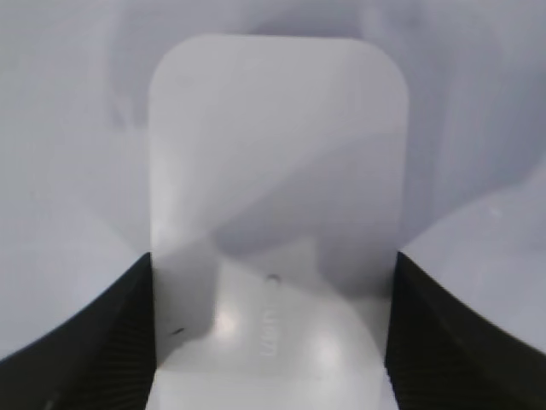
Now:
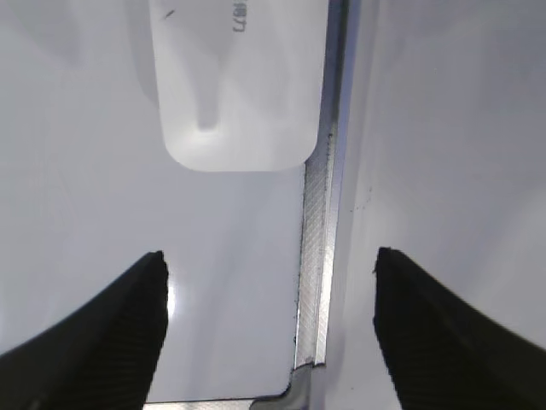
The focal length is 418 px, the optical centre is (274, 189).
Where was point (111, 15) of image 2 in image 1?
[515, 197]
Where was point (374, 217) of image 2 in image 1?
out of view
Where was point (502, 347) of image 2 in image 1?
on the gripper
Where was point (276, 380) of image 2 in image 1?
out of view
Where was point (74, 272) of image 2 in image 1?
out of view
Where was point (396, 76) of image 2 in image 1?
out of view
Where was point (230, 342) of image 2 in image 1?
out of view
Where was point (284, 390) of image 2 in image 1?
out of view
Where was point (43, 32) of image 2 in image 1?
[423, 194]
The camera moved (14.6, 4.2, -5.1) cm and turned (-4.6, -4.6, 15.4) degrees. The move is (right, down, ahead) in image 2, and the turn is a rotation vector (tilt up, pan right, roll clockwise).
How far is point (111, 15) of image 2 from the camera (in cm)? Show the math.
Same point in image 1: (515, 197)
Lens distortion: small
Without the rotation = (515, 197) rotated by (4.6, 4.6, -15.4) degrees = (552, 90)
Parallax in x = 552 - 111 = 441 px
Pixels from centre = 552 - 274 = 278 px
Depth = (focal length · move right - pixels from centre · move ahead) / parallax = (418 · 14.6 - 278 · (-5.1)) / 441 = (6102.8 - (-1417.8)) / 441 = 7520.6 / 441 = 17.1 cm
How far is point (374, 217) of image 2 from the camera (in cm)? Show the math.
Same point in image 1: out of view, so can't triangulate
Depth by eye ≈ 22.3 cm
